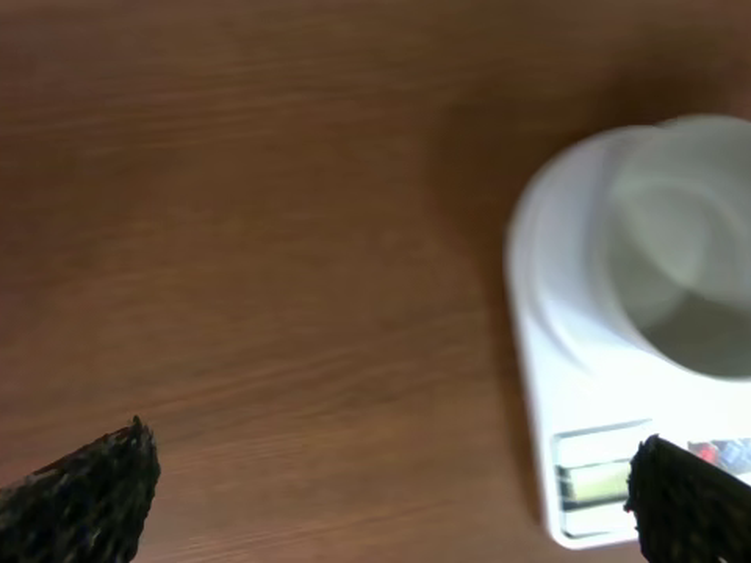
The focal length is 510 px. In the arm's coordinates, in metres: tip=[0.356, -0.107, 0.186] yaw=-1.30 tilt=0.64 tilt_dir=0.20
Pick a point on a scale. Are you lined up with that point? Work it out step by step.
Scale: pixel (609, 396)
Where the gripper would land, going straight down: (383, 404)
Error right in the picture ≈ 0.121 m
Error up in the picture ≈ 0.006 m
Picture right, in the arm's axes = (cos(yaw), sin(yaw)) = (cos(-1.30), sin(-1.30)) = (0.267, -0.964)
Picture up, in the arm's axes = (-sin(yaw), cos(yaw)) = (0.964, 0.267)
Move = error right * picture right + error up * picture up = 0.121 * (0.267, -0.964) + 0.006 * (0.964, 0.267) = (0.038, -0.115) m
New position = tip + move = (0.356, -0.107) + (0.038, -0.115) = (0.394, -0.222) m
Length of the move = sqrt(0.038^2 + (-0.115)^2) = 0.121 m
Lined up (within 0.02 m)? 0.121 >= 0.02, so no
